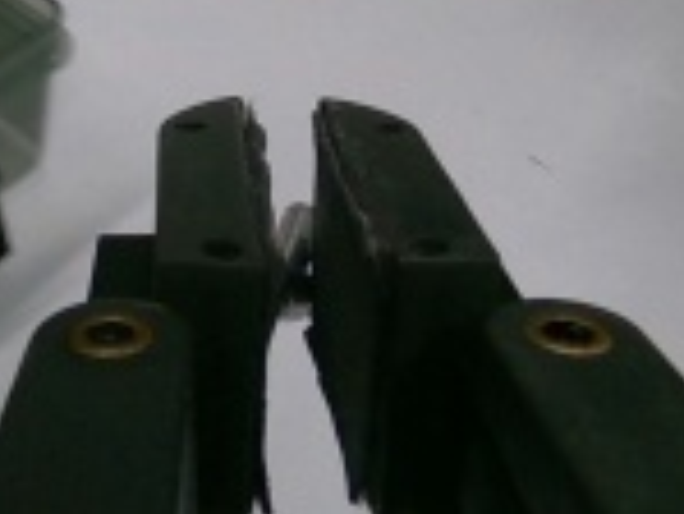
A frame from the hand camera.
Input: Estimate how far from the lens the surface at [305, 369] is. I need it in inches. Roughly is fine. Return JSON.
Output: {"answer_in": 8}
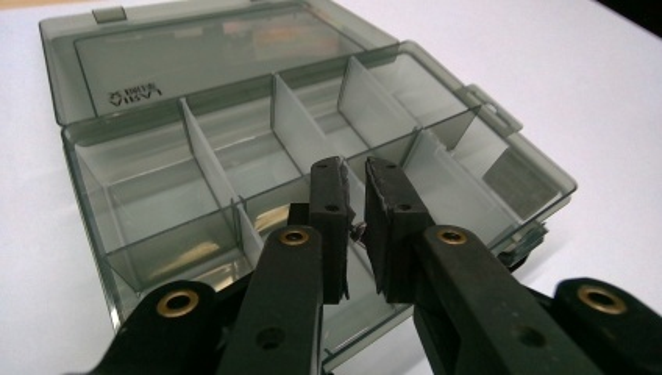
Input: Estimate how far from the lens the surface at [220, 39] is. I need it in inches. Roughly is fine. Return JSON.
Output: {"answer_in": 10}
